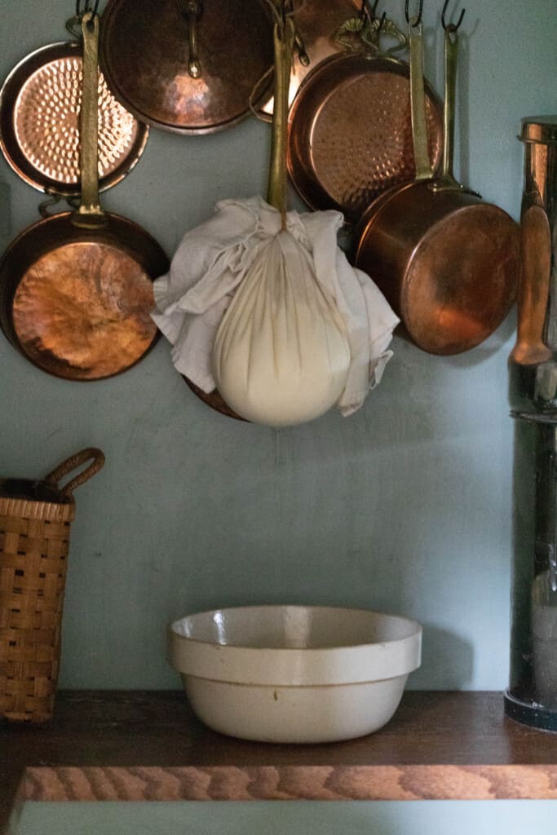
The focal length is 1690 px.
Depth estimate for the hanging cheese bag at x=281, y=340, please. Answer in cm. 166.7 centimetres
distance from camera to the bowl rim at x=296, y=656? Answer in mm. 1646 millimetres
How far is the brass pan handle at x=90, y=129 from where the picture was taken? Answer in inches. 70.6 inches
